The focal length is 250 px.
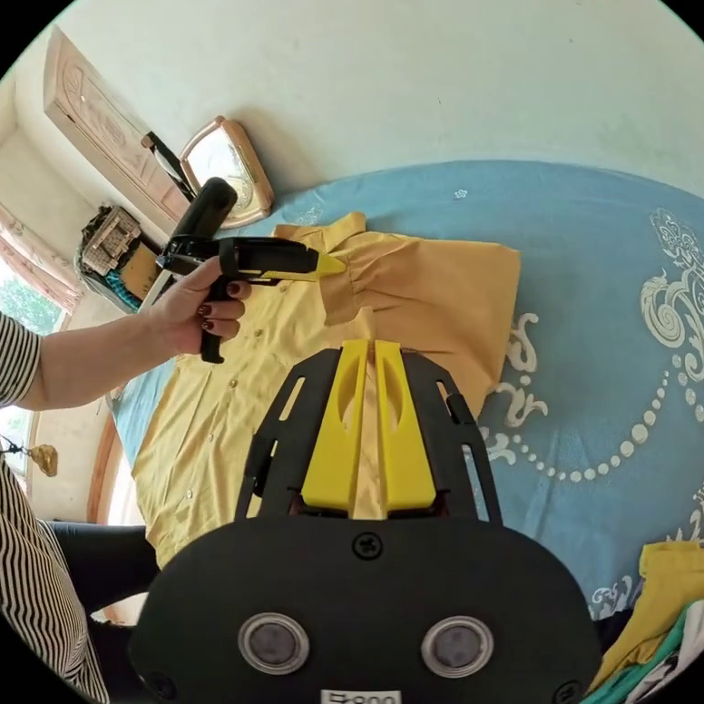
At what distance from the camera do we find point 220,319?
22.2 centimetres

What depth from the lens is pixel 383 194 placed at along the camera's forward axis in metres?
0.462

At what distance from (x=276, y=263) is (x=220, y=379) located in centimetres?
34.4

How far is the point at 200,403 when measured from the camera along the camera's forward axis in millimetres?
452

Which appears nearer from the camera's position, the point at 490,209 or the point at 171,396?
the point at 490,209

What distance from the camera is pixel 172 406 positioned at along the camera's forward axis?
0.507 meters

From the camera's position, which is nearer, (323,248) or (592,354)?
(592,354)

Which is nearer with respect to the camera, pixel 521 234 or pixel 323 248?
pixel 521 234

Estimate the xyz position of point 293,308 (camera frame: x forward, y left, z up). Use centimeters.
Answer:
(42.0, 10.0, 7.4)

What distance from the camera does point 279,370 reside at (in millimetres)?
377

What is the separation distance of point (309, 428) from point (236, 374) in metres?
0.401

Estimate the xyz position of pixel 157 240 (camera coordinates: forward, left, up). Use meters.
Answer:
(1.697, 1.697, 0.941)

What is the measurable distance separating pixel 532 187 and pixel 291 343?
0.472 meters

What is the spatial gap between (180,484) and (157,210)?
1949 millimetres

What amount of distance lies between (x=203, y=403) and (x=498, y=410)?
0.494 metres

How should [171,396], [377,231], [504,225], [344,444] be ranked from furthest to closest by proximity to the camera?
[171,396] → [377,231] → [504,225] → [344,444]

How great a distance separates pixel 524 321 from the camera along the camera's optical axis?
0.239 m

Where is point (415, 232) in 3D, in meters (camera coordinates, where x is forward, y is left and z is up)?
(0.368, -0.100, 0.190)

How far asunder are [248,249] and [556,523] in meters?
0.354

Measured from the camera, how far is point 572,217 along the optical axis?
0.244m

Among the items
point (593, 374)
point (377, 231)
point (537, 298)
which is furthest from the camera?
point (377, 231)

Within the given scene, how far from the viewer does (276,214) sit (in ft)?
2.261

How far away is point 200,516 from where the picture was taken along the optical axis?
12.97 inches
